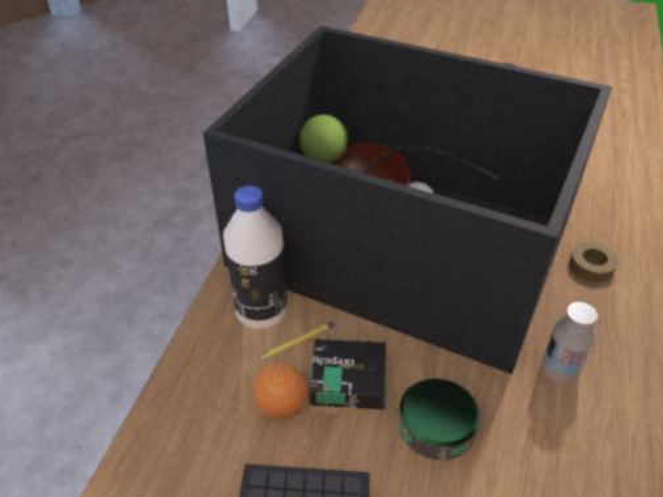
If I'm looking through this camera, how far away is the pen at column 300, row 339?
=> The distance between the camera and the pen at column 300, row 339 comes out to 80.5 centimeters.
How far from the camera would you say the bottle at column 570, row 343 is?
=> The bottle at column 570, row 343 is at a depth of 72.5 centimeters.
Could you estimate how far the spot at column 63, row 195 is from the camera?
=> The spot at column 63, row 195 lies at roughly 220.6 centimeters from the camera.
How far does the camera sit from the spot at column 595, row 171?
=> The spot at column 595, row 171 lies at roughly 105.4 centimeters from the camera.
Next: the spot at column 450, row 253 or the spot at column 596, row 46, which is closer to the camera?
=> Between the spot at column 596, row 46 and the spot at column 450, row 253, the nearer to the camera turns out to be the spot at column 450, row 253.
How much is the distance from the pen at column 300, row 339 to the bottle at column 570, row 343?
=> Measured point to point, the pen at column 300, row 339 and the bottle at column 570, row 343 are 30.9 centimeters apart.
